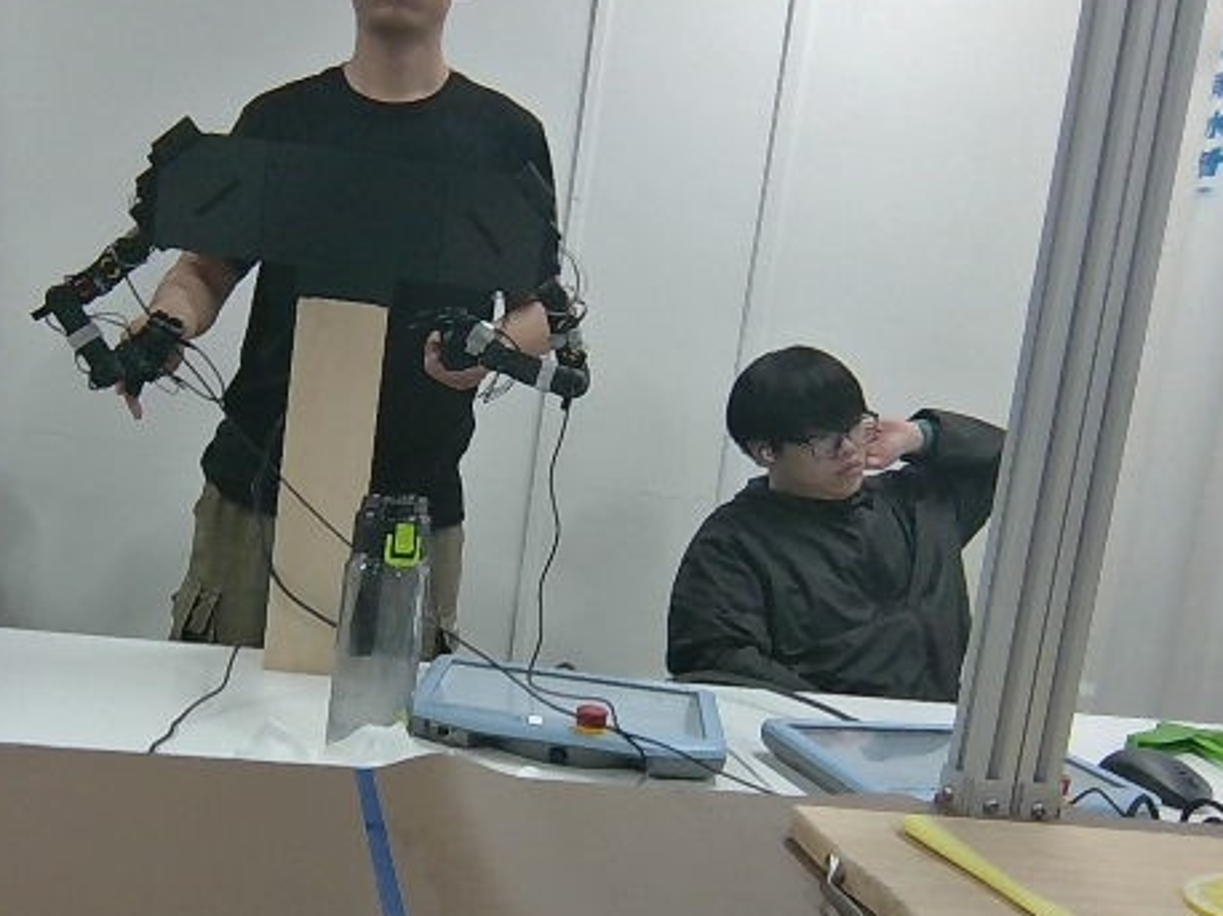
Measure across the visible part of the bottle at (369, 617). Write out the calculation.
Physical size ~ 6.8 cm
Opposite edges: (339, 614), (424, 624)
Size in pixels = sqrt((424 - 339)**2 + (624 - 614)**2) = 86 px
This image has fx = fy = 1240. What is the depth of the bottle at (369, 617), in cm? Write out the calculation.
Depth = focal length * physical size / size in pixels = 1240 * 6.8 / 86 = 98.0 cm
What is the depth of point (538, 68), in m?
2.56
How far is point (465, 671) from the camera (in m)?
1.31
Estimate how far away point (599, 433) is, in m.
2.70
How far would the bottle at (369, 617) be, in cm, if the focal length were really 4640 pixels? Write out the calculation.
Depth = focal length * physical size / size in pixels = 4640 * 6.8 / 86 = 366.9 cm
